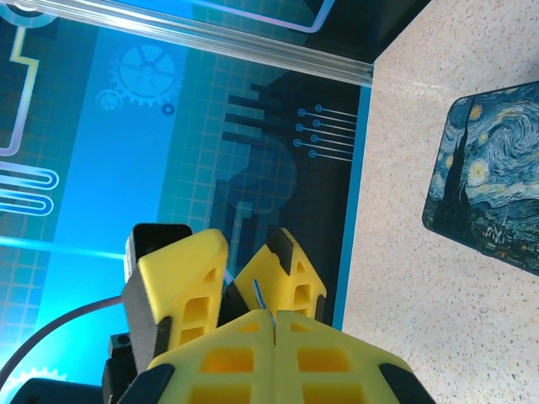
* **TCP lateral offset to the starry-night painting:** Right 6.5 in
* **forward fingertip travel left to the starry-night painting:** 6.6 in
